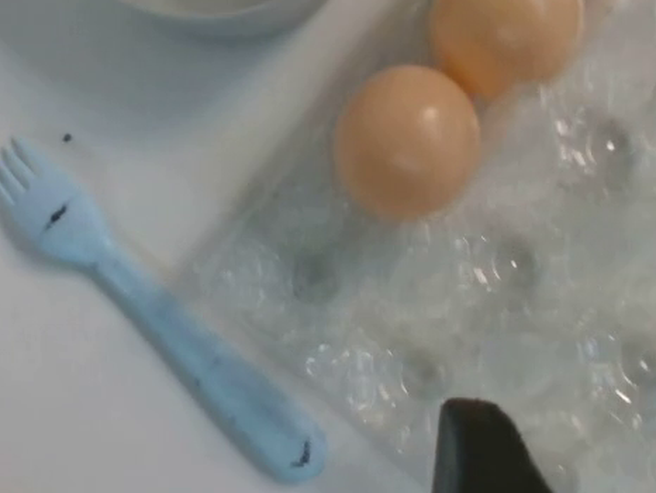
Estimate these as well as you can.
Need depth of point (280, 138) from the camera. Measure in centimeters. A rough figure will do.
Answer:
32
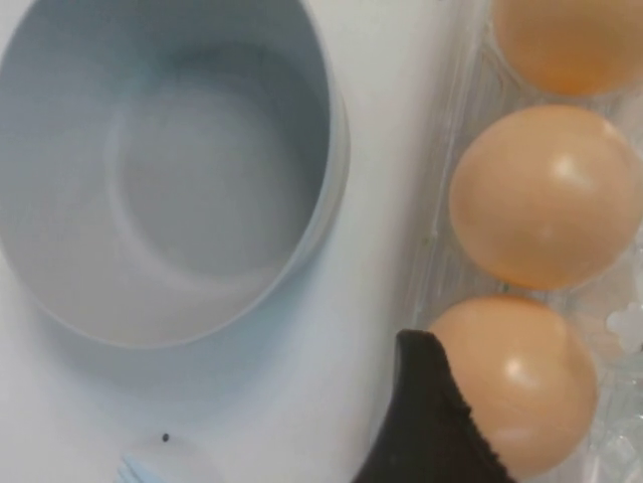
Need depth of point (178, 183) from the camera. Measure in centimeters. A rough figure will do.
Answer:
25
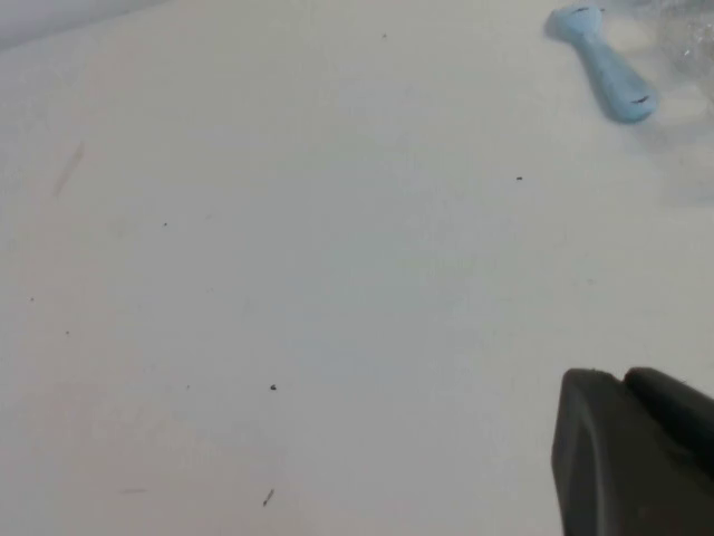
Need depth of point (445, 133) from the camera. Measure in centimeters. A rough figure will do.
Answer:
43
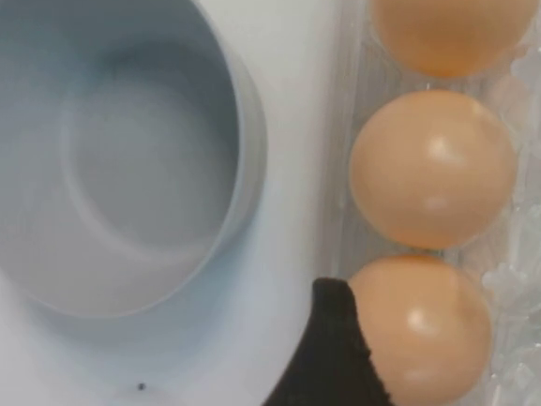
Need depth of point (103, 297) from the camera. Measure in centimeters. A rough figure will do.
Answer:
24
